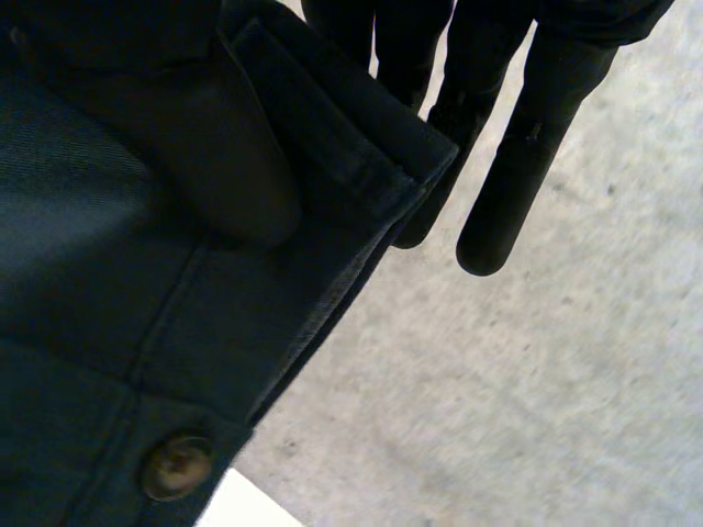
Q: Guess how far the spot at 525,249 is from the lens. Answer in a sentence.
A: It's roughly 54.8 cm from the lens.
Q: What is the depth value of the spot at 344,501? Tell me briefly.
A: About 57.2 cm.
Q: What depth would a depth sensor at the camera report for the spot at 339,418? Tell me briefly.
A: 58.1 cm.
Q: Tell me how far into the scene the spot at 581,444 sits, measured from the camera. Answer in a sentence.
A: The depth is 52.0 cm.
Q: Could you estimate how far the spot at 604,502 is from the camera? Tell me briefly.
A: Roughly 51.1 cm.
Q: depth from camera for the spot at 625,121
Tell me briefly.
A: About 54.0 cm from the camera.
Q: From where this photo was taken, how far away is the spot at 448,406? Tell me briefly.
A: Close to 55.4 cm.
Q: Report the point-to-point distance between the spot at 339,418 and the spot at 581,444. Tell me briefly.
A: About 30.0 cm.
